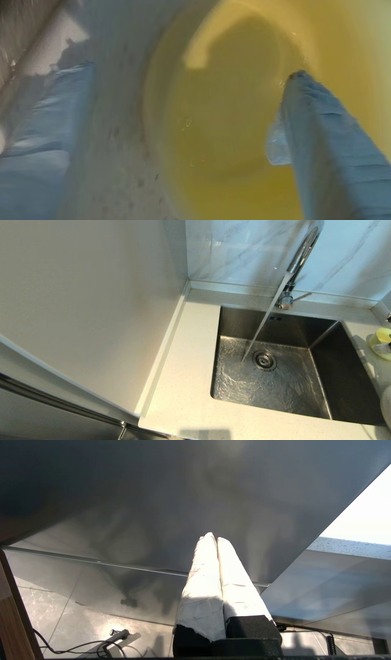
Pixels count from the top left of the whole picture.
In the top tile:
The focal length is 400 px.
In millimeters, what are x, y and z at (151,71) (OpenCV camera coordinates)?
(-21, -17, 182)

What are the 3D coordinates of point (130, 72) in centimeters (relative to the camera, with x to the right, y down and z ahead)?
(-3.0, -1.7, 17.8)

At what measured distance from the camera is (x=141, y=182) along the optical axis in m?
0.192

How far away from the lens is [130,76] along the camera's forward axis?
0.584 feet

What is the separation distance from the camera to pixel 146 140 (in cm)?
18.7

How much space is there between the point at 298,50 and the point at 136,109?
8.8cm

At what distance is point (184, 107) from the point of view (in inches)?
7.31

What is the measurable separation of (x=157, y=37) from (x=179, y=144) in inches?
2.00

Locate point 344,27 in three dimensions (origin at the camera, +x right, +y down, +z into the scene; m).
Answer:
(0.069, -0.039, 0.194)

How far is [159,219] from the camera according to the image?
0.660 ft

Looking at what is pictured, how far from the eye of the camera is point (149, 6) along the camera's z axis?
0.175m

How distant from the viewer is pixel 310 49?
0.206 m

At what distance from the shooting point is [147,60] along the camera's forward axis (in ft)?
0.594

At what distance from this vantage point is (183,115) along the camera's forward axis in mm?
186

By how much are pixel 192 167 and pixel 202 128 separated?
0.019 metres
